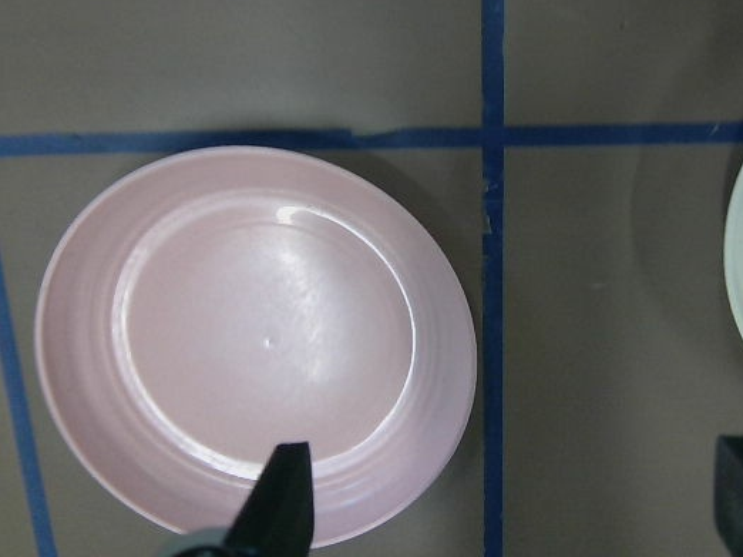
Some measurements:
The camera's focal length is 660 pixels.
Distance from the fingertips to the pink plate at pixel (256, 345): 181 mm.
